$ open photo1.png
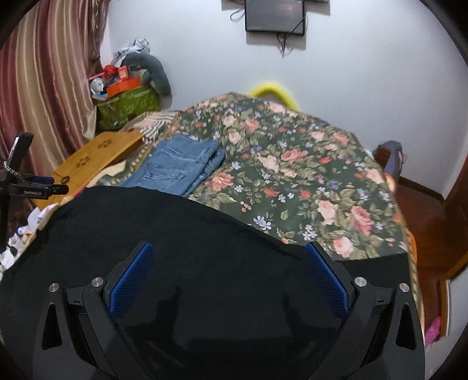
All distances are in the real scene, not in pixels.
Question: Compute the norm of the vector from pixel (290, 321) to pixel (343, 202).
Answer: 9.2 inches

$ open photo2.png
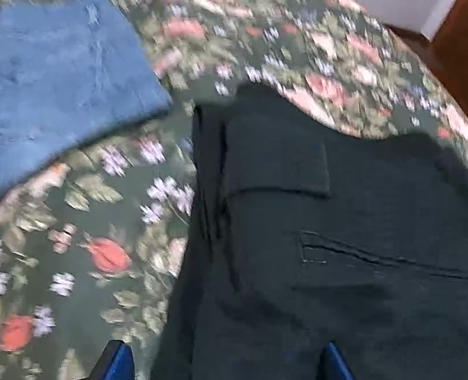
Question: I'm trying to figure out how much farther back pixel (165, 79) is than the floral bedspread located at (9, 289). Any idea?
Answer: Depth difference is 4.9 inches.

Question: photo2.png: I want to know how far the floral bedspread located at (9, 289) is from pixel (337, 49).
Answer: ~17.7 inches

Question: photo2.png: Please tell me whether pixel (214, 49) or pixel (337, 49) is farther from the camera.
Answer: The more distant is pixel (337, 49).

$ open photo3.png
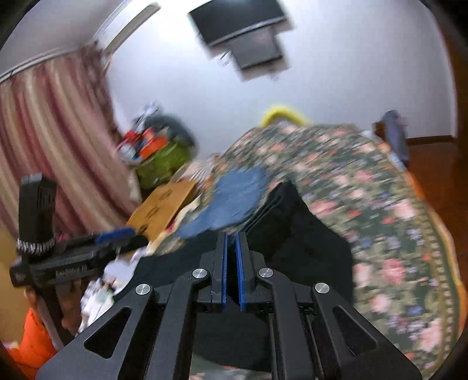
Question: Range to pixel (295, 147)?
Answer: Around 26.2 inches.

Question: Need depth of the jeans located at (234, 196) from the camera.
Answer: Close to 23.7 inches.

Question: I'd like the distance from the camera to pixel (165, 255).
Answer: Roughly 15.9 inches from the viewpoint.

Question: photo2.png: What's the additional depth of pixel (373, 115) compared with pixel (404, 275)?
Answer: Pixel (373, 115) is 8.2 inches farther back.

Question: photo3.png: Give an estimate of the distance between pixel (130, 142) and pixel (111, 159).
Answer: Approximately 14.3 inches.

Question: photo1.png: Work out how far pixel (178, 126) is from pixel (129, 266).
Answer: About 21.7 inches, straight-line.

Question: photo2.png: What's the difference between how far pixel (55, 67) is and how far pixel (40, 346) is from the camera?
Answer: 7.3 inches farther.

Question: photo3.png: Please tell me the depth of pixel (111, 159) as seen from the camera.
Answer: 60.6 inches, roughly.

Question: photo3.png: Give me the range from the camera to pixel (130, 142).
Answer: Roughly 70.8 inches from the viewpoint.

